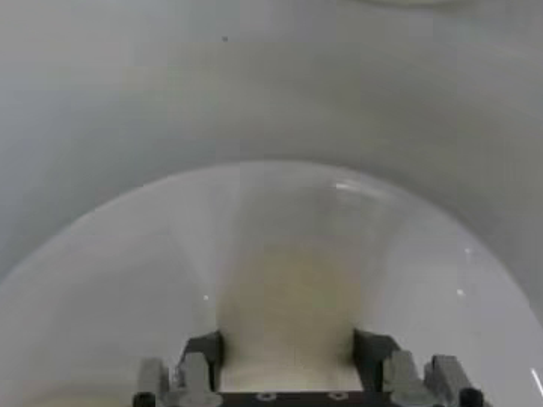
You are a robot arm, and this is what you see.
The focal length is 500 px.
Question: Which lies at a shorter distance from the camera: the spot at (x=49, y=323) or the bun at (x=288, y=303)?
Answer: the spot at (x=49, y=323)

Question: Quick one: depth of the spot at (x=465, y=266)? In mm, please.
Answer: 245 mm

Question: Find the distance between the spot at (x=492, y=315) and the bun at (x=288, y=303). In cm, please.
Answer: 10.4 cm

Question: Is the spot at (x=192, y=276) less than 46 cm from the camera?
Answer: yes

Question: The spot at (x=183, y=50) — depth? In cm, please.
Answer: 24.0 cm

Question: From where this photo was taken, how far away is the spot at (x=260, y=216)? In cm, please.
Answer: 22.7 cm

